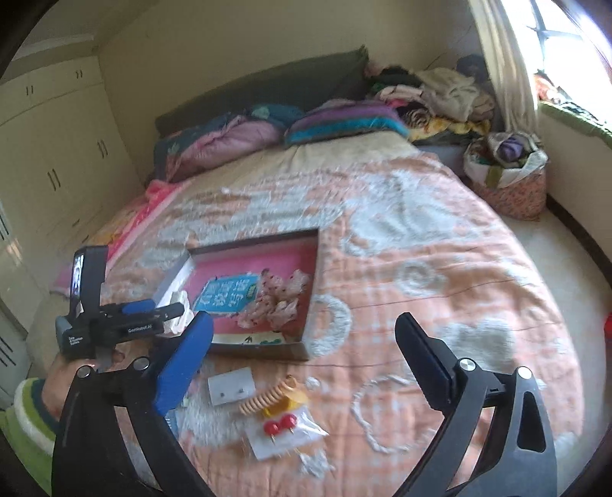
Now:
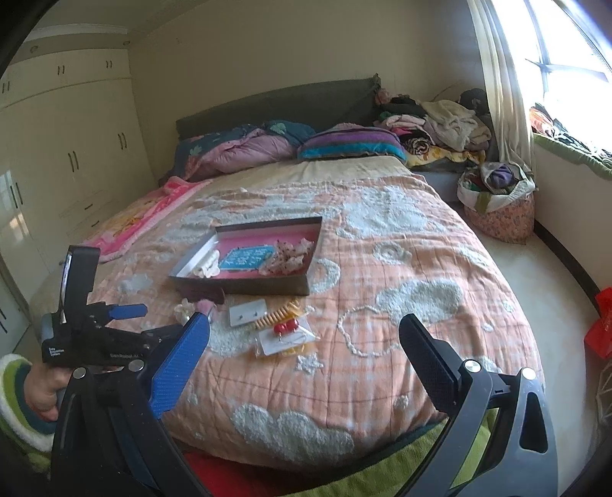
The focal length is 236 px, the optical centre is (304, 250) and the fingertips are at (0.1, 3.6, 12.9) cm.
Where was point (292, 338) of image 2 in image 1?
[289, 439]
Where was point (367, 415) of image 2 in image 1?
out of view
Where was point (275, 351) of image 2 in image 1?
[270, 455]
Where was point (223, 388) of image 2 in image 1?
[215, 485]
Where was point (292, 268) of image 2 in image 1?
[282, 321]
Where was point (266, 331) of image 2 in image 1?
[255, 423]
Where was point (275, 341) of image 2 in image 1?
[268, 441]
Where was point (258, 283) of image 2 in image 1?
[238, 349]
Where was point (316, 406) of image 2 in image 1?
out of view
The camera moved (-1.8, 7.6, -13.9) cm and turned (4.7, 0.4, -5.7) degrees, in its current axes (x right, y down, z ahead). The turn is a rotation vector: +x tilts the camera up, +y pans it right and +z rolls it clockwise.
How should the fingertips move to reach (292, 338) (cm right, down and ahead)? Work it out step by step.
Match in image 1: (289, 439)
Lens distortion: too large to triangulate
Depth ≈ 29.3 cm
Right of the camera ≈ -1.6 cm
Down from the camera ≈ 11.6 cm
From the fingertips = (right, down, depth) − fingertips = (-1.6, 11.6, 29.3) − (0.1, 3.6, 12.9) = (-1.7, 8.0, 16.4) cm
Would the fingertips close on that exact spot? no
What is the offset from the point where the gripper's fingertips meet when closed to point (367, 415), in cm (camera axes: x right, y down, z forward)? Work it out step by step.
Match in image 1: out of view, so can't triangulate
Depth ≈ 21.2 cm
Right of the camera ≈ 7.2 cm
Down from the camera ≈ 18.8 cm
From the fingertips = (right, down, depth) − fingertips = (7.2, 18.8, 21.2) − (0.1, 3.6, 12.9) = (7.1, 15.2, 8.3) cm
Would the fingertips close on that exact spot? no
